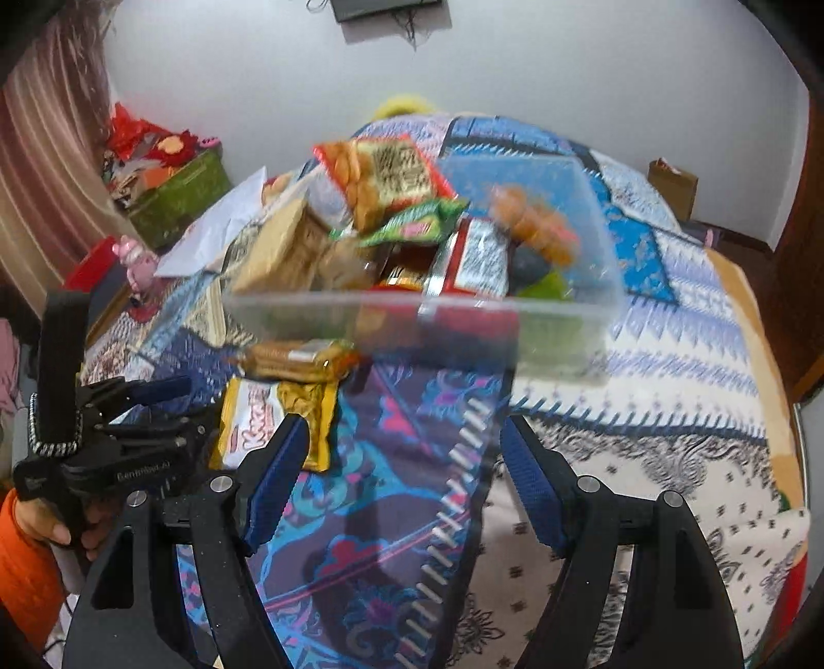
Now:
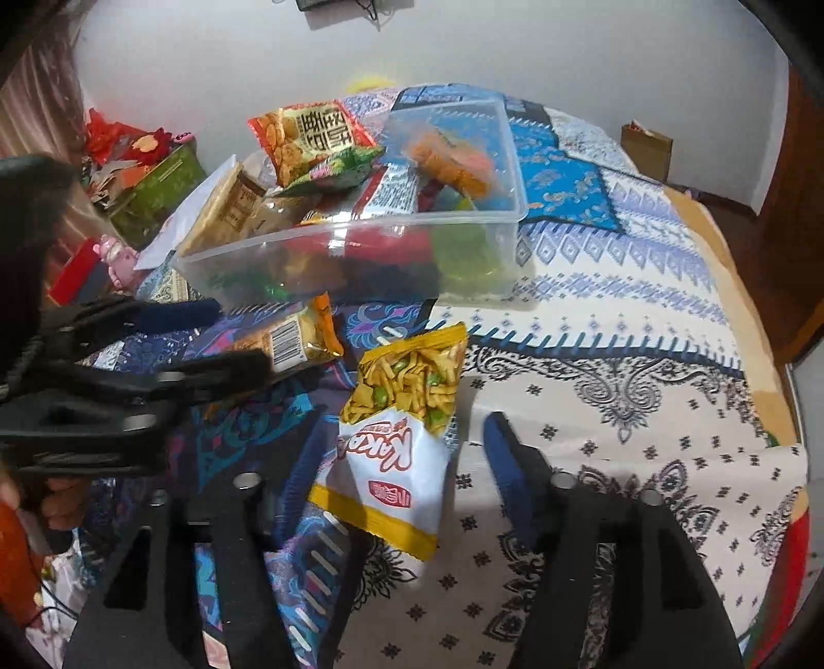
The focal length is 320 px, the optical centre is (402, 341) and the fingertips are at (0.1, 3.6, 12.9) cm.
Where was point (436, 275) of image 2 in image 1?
[516, 344]
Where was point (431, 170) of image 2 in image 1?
[520, 236]
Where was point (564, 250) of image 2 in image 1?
[629, 324]
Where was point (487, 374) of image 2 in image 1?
[571, 454]
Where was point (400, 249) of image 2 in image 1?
[496, 326]
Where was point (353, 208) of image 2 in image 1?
[445, 272]
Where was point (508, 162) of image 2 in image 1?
[598, 239]
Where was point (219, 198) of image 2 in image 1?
[285, 237]
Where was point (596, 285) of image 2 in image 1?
[658, 364]
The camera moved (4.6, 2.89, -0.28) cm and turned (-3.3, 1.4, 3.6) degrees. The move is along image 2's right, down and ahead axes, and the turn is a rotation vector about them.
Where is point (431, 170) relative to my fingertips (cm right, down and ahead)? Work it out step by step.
Match in image 1: (520, 236)
Lens distortion: too large to triangulate
Depth by eye: about 18.5 cm
Right of the camera: about 1.9 cm
Down from the camera: about -11.1 cm
Offset = (right, down, depth) - fingertips = (1.9, -11.1, 18.5) - (0.1, 3.6, 12.9) = (1.8, -14.7, 5.6) cm
Would the fingertips close on that exact spot? no
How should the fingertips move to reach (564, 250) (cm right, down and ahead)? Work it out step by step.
Match in image 1: (629, 324)
Lens distortion: too large to triangulate
Depth by eye: about 18.9 cm
Right of the camera: about 10.9 cm
Down from the camera: about -6.1 cm
Offset = (right, down, depth) - fingertips = (10.9, -6.1, 18.9) - (0.1, 3.6, 12.9) = (10.8, -9.7, 6.0) cm
Would the fingertips close on that exact spot? no
